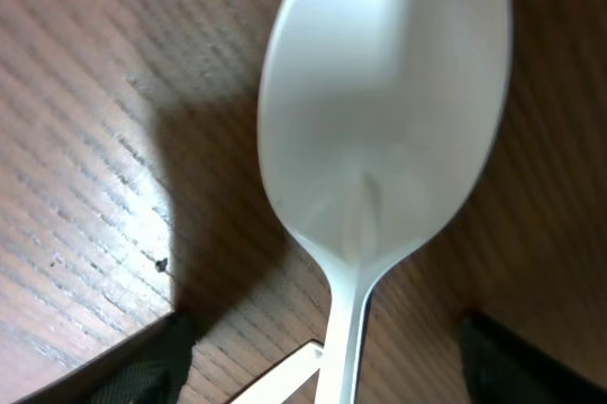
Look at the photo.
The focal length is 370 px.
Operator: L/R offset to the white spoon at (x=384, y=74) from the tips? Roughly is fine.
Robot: right 11 mm
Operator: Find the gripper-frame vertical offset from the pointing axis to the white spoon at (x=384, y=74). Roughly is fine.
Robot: up 65 mm
